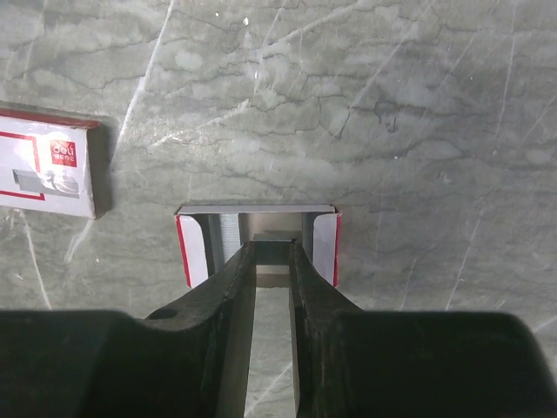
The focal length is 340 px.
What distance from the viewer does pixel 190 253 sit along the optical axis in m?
0.149

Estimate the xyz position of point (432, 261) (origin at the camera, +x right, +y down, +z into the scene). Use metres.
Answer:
(0.069, 0.025, 0.158)

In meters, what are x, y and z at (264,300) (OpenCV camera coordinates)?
(-0.010, 0.047, 0.172)

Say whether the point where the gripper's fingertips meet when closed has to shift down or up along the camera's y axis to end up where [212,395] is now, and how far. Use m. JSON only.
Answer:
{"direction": "down", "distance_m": 0.020}

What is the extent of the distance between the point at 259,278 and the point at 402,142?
0.285 feet

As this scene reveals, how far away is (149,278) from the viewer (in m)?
0.170

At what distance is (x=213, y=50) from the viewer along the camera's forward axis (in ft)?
0.411

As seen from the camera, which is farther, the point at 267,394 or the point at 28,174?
the point at 267,394

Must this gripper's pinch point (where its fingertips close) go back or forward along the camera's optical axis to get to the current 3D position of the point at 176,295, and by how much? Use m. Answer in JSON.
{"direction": "forward", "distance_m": 0.024}

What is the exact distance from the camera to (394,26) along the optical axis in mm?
119

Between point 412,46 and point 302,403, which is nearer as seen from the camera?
point 302,403

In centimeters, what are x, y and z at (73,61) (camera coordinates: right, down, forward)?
(-8.0, -5.5, 12.9)

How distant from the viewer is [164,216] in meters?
0.155

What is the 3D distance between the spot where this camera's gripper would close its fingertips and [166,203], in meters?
0.051

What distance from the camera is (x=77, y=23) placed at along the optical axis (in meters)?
0.124

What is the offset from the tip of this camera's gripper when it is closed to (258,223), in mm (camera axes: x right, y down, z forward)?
(-6, -11, 1)

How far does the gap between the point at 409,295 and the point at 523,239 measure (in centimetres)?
5.6

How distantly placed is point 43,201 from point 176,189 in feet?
0.177

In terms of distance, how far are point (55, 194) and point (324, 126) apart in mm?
113

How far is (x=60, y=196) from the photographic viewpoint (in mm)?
140

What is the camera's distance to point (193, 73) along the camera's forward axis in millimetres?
129

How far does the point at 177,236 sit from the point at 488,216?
0.456 ft

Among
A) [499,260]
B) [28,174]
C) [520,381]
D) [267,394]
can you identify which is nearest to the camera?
[520,381]

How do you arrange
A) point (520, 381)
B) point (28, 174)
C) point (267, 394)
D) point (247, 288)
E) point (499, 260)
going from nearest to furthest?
point (520, 381)
point (247, 288)
point (28, 174)
point (499, 260)
point (267, 394)

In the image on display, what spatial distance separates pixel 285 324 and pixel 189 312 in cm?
11.1

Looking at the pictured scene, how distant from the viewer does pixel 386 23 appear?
119mm

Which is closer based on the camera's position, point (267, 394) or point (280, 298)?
point (280, 298)
